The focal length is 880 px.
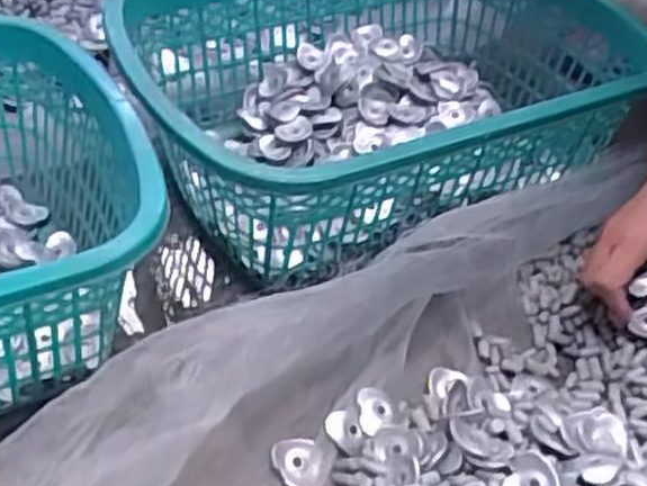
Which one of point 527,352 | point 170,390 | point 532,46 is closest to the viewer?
point 170,390

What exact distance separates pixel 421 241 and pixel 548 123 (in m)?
0.138

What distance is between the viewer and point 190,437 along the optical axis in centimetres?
55.3

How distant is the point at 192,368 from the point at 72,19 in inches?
21.67

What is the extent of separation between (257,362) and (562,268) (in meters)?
0.300

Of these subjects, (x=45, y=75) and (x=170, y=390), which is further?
(x=45, y=75)

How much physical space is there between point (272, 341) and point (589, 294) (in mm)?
273

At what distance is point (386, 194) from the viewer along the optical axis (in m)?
0.678

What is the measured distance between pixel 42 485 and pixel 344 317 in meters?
0.225

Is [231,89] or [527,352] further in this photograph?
[231,89]

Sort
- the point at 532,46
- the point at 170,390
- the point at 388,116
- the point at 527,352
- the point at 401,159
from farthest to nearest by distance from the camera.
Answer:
the point at 532,46 > the point at 388,116 > the point at 527,352 > the point at 401,159 > the point at 170,390

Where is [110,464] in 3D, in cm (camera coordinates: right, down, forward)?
(-12.9, 13.4, 54.1)

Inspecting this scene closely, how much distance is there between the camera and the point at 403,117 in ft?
2.700

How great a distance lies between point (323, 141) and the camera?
83.1 centimetres

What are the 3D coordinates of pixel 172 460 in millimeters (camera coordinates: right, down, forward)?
(-93, 133, 547)

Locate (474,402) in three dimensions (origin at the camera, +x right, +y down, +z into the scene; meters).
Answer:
(0.108, 0.114, 0.634)

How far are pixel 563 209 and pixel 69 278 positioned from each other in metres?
0.413

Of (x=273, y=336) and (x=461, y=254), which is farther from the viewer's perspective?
(x=461, y=254)

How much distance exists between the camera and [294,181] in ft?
1.968

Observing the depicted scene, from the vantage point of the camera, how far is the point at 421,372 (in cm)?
66.8

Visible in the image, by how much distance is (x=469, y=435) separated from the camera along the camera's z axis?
0.589m

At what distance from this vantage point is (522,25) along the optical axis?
3.025ft

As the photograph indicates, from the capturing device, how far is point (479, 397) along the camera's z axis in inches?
25.04
